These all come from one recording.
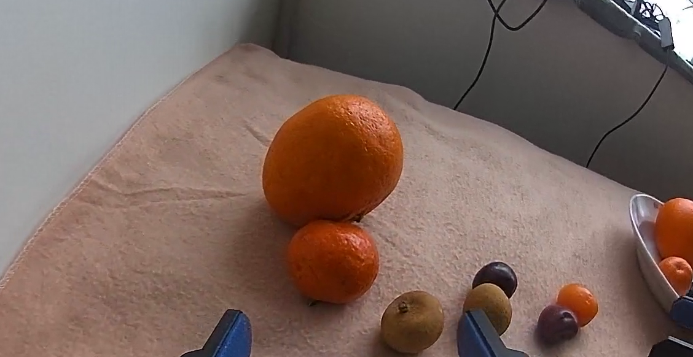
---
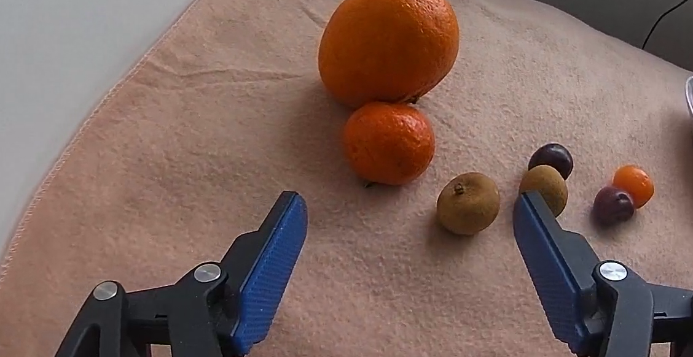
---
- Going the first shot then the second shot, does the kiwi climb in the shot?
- Yes
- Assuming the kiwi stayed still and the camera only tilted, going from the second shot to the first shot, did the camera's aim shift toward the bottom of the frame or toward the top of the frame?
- Toward the top of the frame
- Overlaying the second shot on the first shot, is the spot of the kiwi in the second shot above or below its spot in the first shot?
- Above
